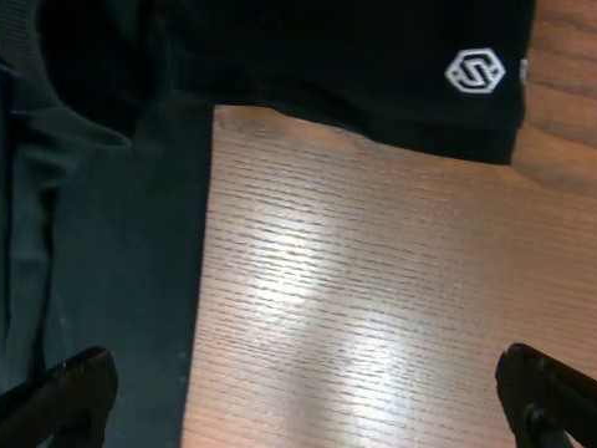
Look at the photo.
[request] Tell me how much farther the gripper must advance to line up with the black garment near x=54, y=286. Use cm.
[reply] 8.7 centimetres from the fingertips.
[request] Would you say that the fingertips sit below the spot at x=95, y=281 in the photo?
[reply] Yes.
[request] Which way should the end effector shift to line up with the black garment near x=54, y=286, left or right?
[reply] Hmm, left.
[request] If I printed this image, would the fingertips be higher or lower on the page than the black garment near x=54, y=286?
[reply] The fingertips are lower in the image.
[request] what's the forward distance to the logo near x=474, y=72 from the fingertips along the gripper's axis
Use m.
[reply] 0.088 metres in the pointing direction.
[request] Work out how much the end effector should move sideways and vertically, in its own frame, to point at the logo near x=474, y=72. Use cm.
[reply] Aligning the claw with the logo near x=474, y=72 in the end effector's frame takes 6.2 centimetres to the right and 5.7 centimetres up.
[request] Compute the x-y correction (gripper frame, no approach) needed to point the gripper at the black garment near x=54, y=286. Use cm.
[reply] You'd move 12.0 centimetres to the left and 3.8 centimetres down.
